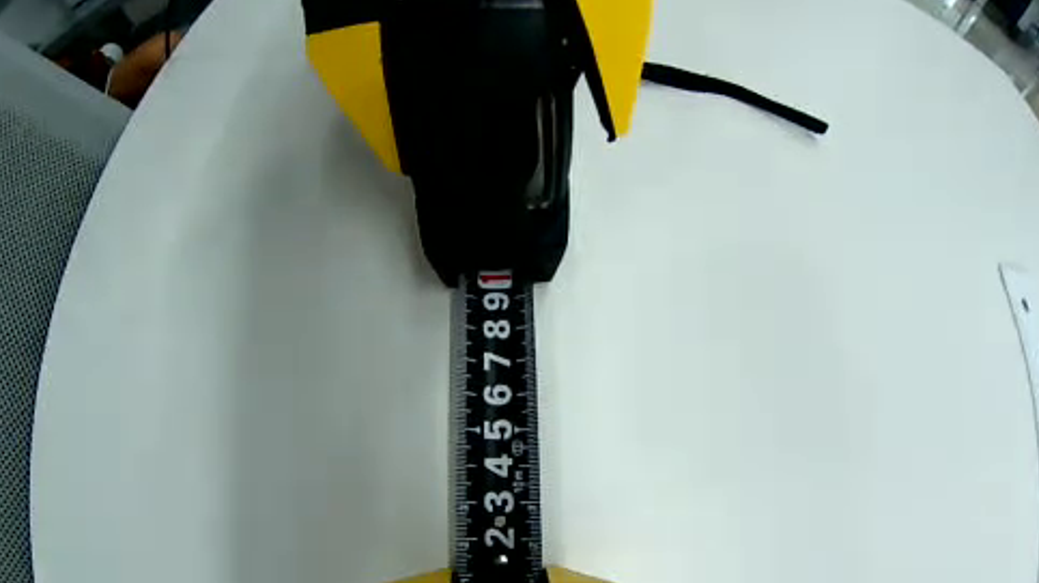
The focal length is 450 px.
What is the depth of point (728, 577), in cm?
11.9
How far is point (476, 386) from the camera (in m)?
0.128
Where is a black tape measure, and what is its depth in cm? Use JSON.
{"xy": [495, 478], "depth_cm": 12.0}
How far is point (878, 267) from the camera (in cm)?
15.0
